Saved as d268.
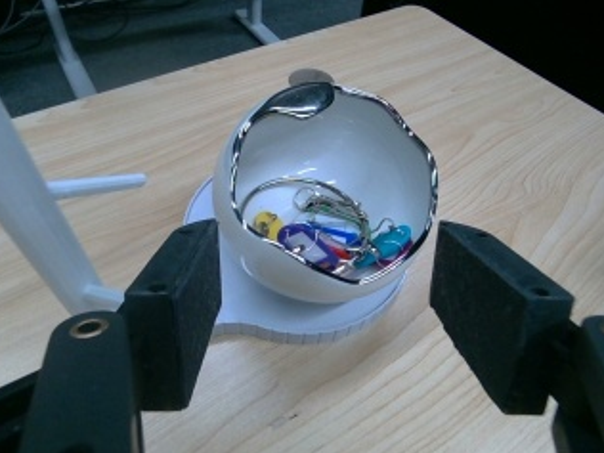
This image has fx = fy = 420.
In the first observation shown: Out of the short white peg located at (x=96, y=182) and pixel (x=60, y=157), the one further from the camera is pixel (x=60, y=157).
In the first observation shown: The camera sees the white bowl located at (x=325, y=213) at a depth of 295 mm.
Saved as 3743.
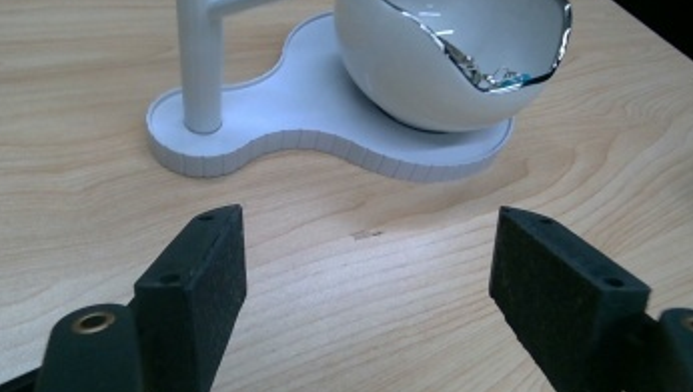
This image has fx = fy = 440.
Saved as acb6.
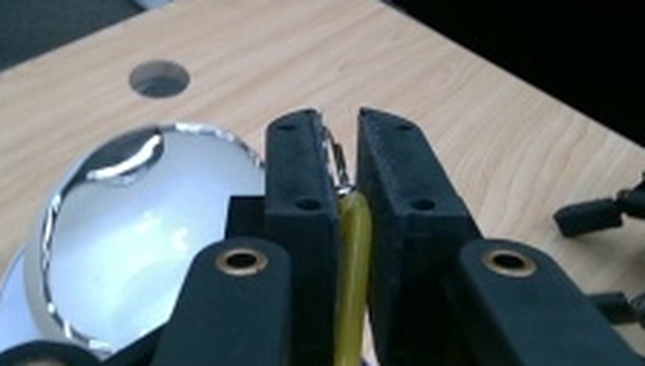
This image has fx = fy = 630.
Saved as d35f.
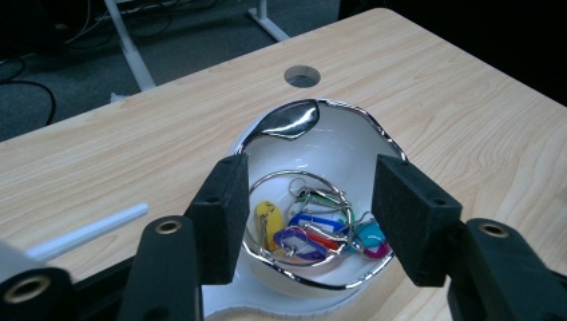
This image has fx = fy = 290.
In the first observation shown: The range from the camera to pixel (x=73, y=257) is 168 mm.
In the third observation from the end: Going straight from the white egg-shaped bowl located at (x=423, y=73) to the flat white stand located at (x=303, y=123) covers 76 mm.
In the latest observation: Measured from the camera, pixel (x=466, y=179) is 301 mm away.
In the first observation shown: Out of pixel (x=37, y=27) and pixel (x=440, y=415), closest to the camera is pixel (x=440, y=415).
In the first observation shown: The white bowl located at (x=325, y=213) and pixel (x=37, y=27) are 1853 mm apart.
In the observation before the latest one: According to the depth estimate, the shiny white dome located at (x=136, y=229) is 349 mm from the camera.
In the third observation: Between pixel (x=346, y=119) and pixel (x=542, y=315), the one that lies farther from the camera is pixel (x=346, y=119).
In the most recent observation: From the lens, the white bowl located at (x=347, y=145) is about 236 mm away.
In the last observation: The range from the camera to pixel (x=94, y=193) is 277 mm.
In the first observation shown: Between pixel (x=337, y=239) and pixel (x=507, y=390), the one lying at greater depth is pixel (x=337, y=239).
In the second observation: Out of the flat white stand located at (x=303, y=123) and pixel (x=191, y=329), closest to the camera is pixel (x=191, y=329).
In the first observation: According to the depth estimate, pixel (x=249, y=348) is 262 mm from the camera.
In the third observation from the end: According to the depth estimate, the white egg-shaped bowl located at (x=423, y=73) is 217 mm from the camera.
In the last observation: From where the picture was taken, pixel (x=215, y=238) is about 74 mm away.
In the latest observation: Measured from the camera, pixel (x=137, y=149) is 311 mm away.
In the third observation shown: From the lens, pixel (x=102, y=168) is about 279 mm away.
